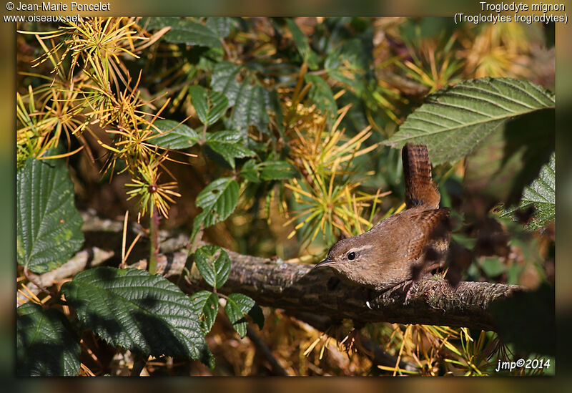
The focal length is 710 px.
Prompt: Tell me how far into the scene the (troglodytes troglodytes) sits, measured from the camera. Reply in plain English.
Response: Roughly 35.9 centimeters.

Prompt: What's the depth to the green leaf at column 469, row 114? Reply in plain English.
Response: I'd estimate 33.3 centimeters.

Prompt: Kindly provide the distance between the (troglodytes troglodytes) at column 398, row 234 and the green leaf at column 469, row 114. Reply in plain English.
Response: Around 6.9 centimeters, point to point.

